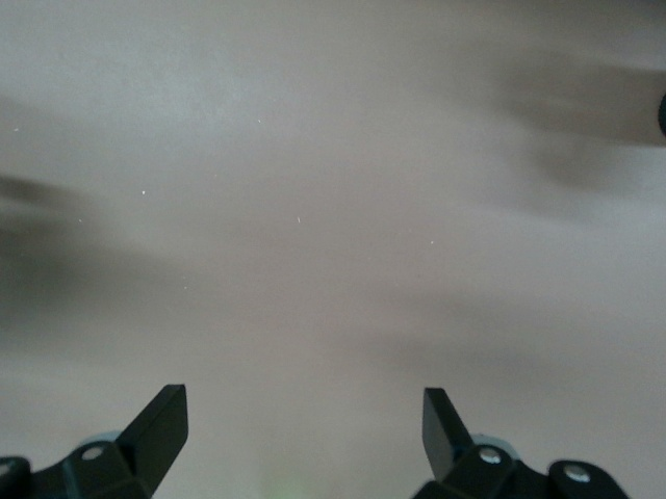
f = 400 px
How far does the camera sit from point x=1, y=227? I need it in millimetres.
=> 573
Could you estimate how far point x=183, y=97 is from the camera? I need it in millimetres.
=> 539
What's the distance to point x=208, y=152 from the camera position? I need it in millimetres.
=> 553
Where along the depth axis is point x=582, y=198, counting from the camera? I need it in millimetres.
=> 561
